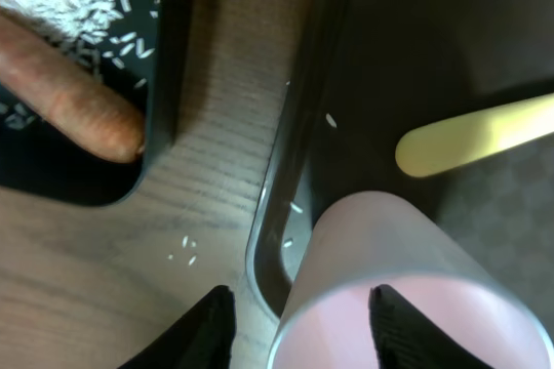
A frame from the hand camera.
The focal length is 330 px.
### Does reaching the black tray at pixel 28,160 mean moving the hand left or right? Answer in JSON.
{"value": "left"}

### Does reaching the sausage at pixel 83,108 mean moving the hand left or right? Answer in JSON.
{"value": "left"}

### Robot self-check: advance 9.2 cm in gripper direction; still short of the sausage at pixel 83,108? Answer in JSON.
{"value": false}

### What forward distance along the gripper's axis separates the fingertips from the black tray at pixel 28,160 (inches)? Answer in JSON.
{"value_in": 2.7}

